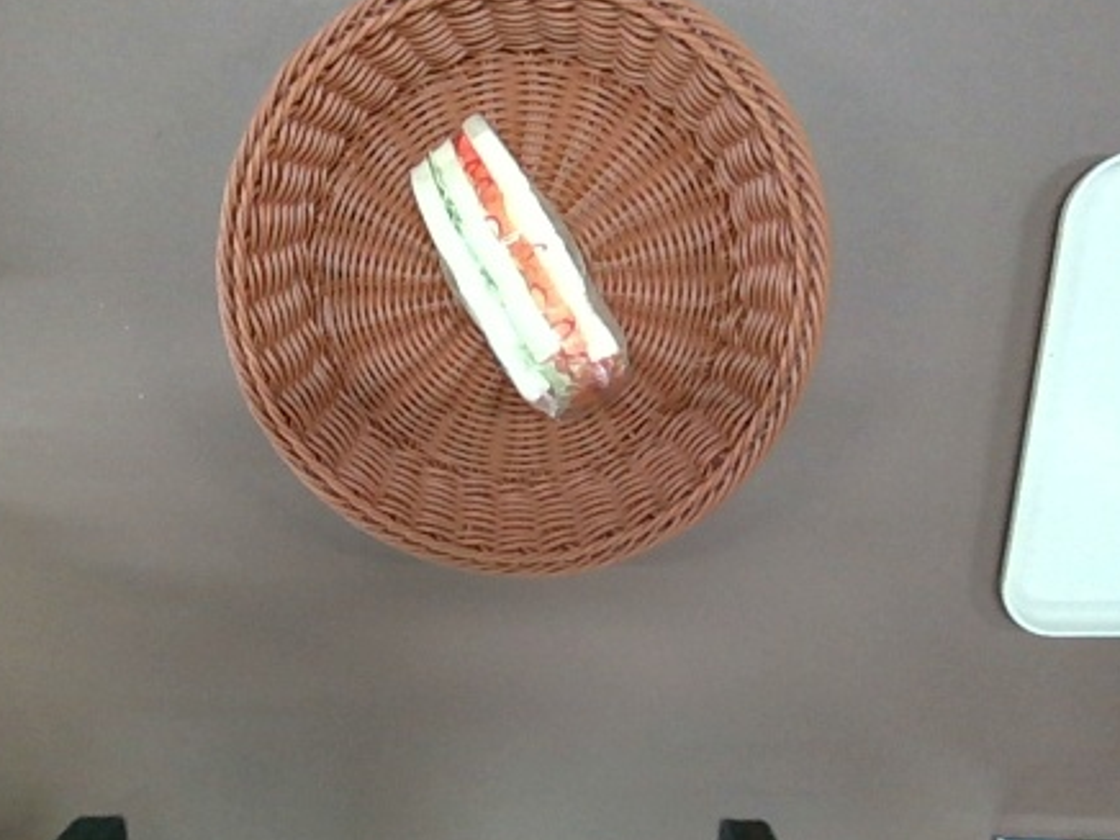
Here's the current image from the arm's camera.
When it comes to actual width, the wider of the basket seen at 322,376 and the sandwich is the basket.
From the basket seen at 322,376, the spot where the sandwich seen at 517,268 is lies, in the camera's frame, 10.3 cm right, 3.3 cm up and 9.9 cm back.
